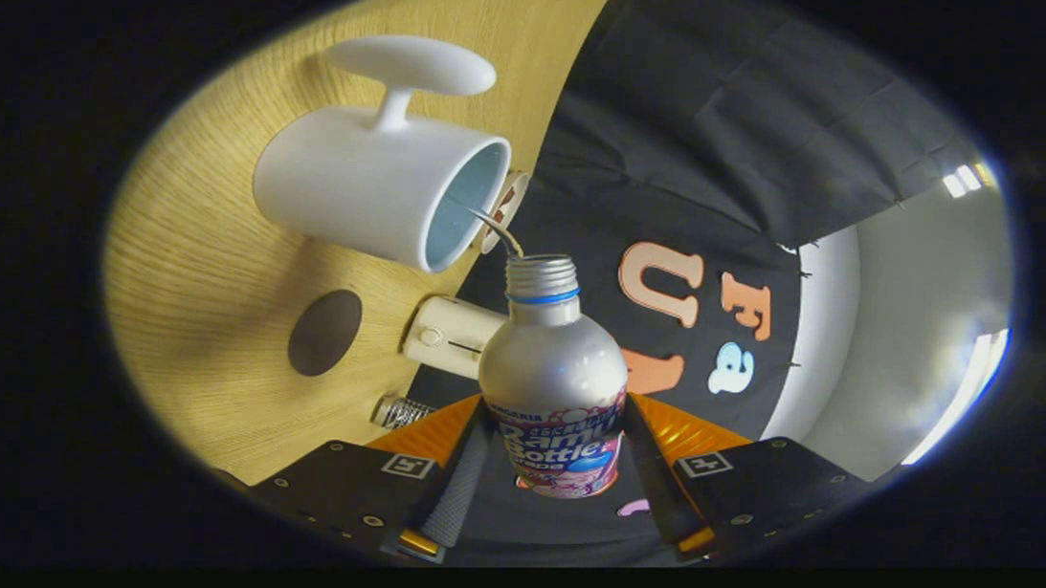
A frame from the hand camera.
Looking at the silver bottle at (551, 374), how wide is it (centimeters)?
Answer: 5.9 centimeters
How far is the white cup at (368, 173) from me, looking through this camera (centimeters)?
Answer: 8.9 centimeters
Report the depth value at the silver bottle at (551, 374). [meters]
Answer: 0.108 meters
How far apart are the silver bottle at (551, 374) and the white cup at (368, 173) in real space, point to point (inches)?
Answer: 4.1 inches
